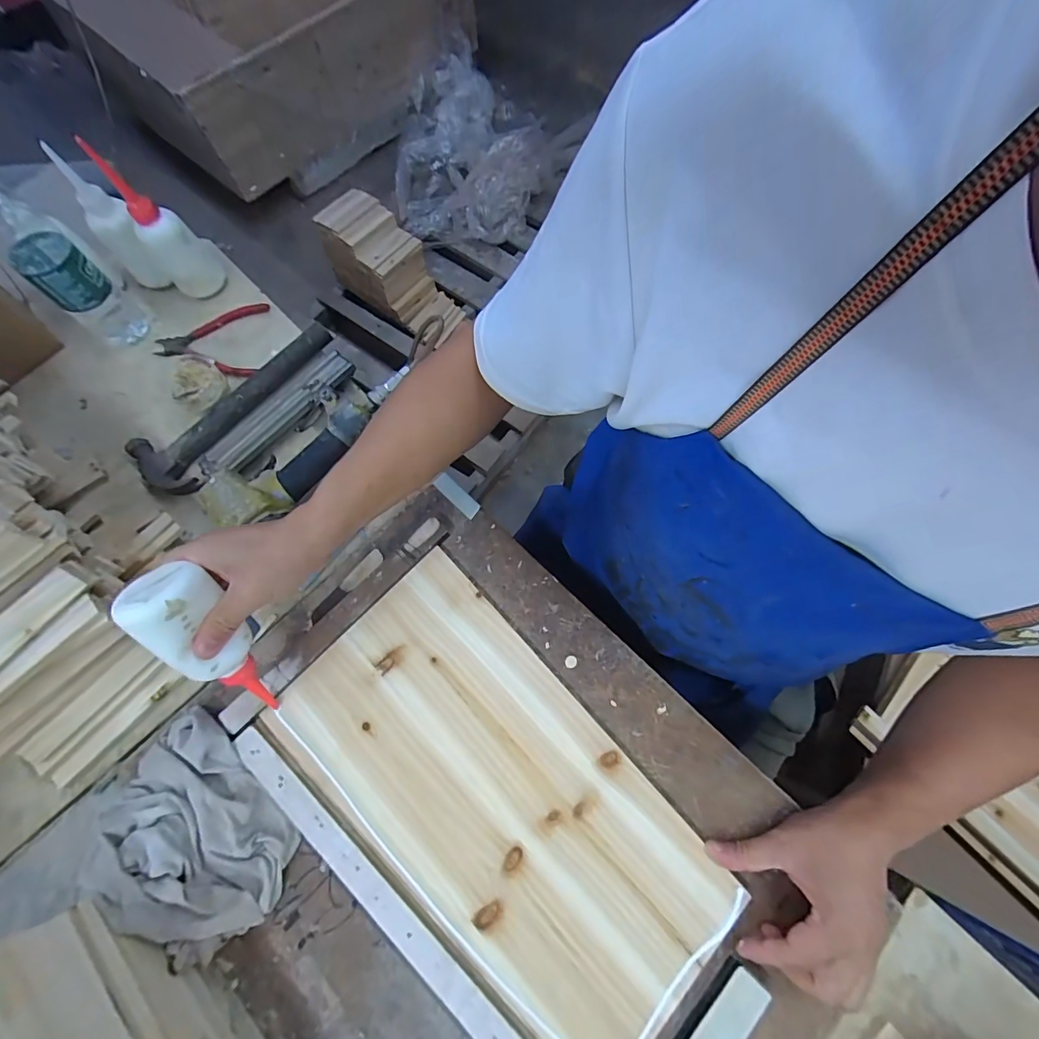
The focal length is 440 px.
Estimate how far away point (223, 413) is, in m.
0.531
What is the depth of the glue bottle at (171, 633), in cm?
38.3
